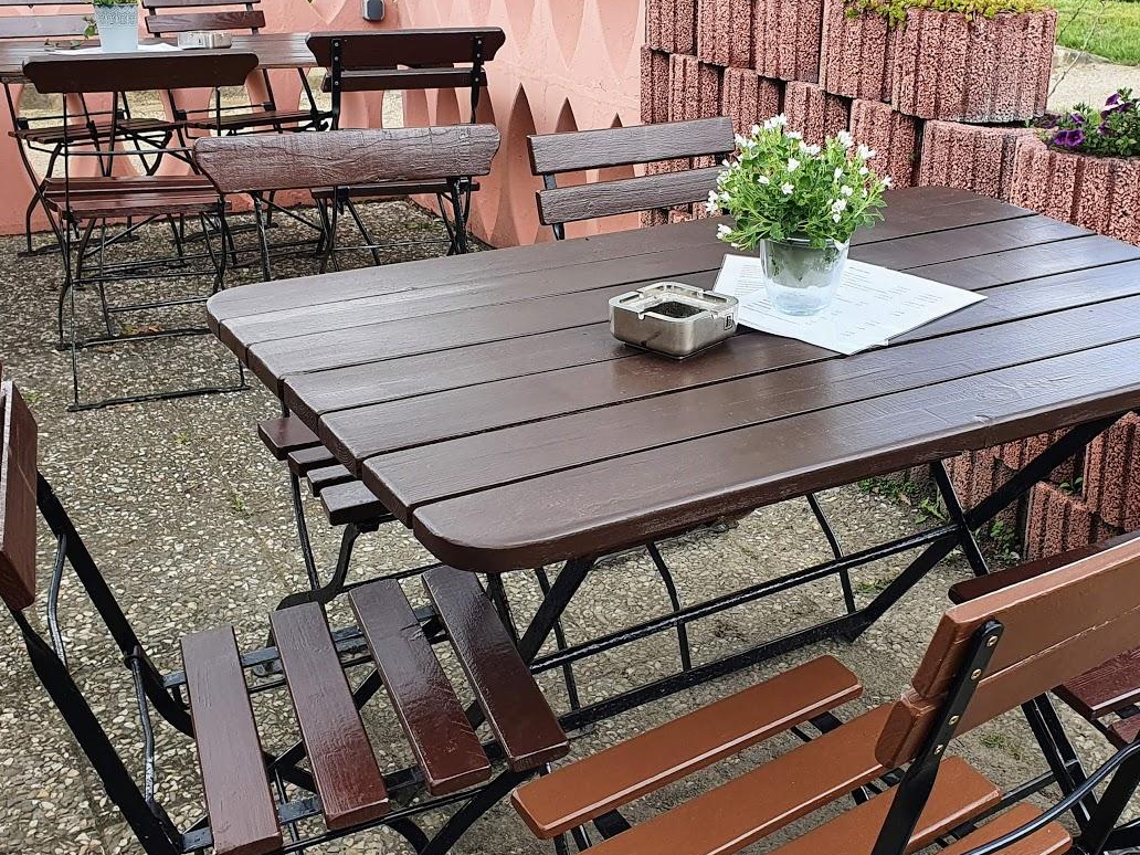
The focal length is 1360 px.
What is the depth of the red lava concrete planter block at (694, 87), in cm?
434.4
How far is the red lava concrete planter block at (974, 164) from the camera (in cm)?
316.2
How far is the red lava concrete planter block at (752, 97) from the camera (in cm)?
402.3
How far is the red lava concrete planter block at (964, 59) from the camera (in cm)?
317.2
